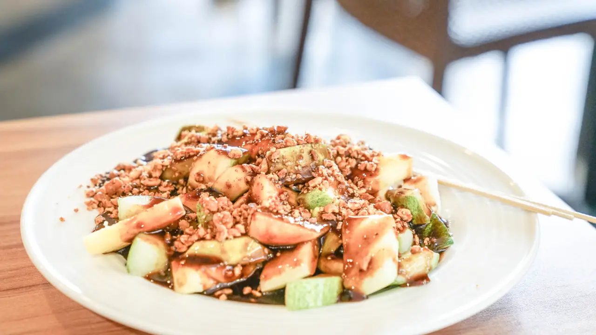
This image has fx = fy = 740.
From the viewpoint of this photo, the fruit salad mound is 35.9 centimetres away.
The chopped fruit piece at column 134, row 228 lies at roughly 36.4 centimetres from the camera.
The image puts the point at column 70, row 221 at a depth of 38.6 centimetres.
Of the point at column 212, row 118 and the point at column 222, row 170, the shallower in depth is the point at column 222, row 170.
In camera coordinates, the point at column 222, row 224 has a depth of 35.7 centimetres.
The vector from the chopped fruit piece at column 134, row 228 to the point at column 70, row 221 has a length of 4.4 centimetres.
